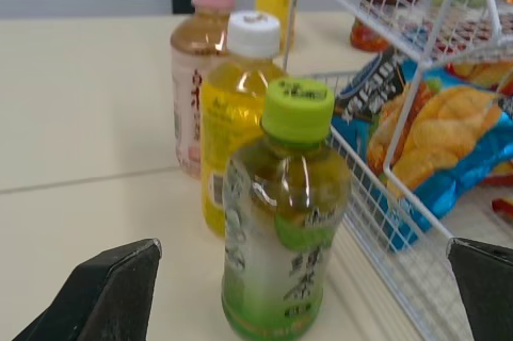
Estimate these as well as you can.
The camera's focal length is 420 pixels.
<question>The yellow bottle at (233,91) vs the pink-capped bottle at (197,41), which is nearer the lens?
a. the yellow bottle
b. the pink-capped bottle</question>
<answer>a</answer>
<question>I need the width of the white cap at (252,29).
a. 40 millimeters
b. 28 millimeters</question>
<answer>b</answer>
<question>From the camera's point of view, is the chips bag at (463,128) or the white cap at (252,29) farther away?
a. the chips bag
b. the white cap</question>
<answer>a</answer>
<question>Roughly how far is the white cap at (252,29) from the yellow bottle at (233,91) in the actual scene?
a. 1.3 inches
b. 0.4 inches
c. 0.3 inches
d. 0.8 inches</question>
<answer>a</answer>
